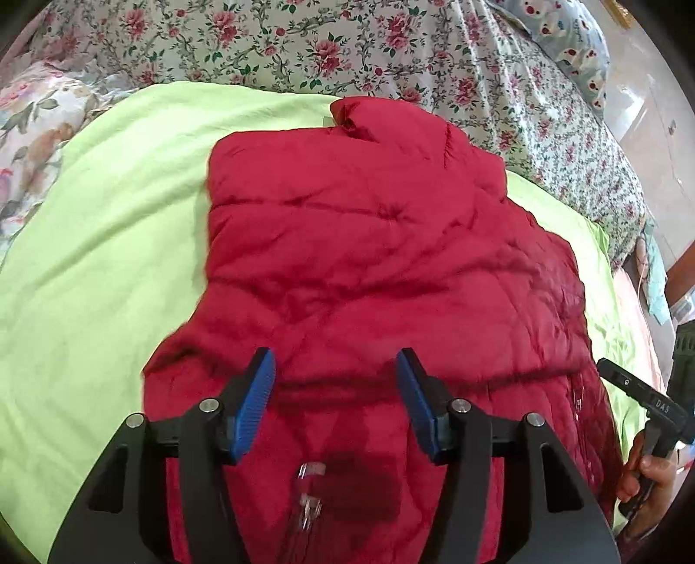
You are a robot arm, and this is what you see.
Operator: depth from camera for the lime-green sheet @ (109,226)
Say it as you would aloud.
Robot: seventeen centimetres
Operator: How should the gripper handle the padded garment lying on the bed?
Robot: It should grasp the fabric gently along a fold or edge, taking care not to snag the zippers.
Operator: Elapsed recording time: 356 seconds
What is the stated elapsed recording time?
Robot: 356 seconds
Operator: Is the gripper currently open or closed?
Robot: The gripper is open.
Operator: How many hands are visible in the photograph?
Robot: One hand
